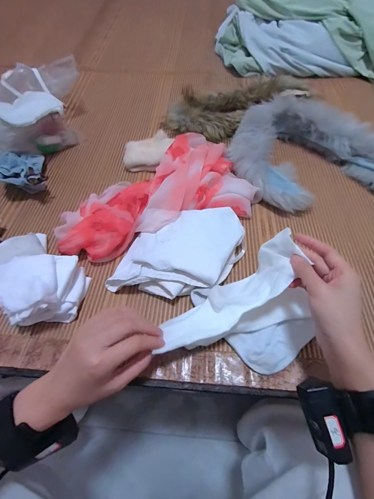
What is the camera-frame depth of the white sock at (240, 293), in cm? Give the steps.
Edge pixels: (154, 354), (295, 242)
Real size across the line of sight ≈ 25.0 cm
Size in the image = √((295 - 154)² + (354 - 242)²) = 180 px
Focal length ≈ 250 px
Depth = focal length × real size / size in the image = 250 × 25.0 / 180 = 34.7 cm
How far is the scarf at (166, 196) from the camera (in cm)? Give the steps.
Edge pixels: (57, 250), (256, 188)
Real size across the line of sight ≈ 41.7 cm
Size in the image = √((256 - 57)² + (250 - 188)²) = 208 px
Depth = focal length × real size / size in the image = 250 × 41.7 / 208 = 50.1 cm
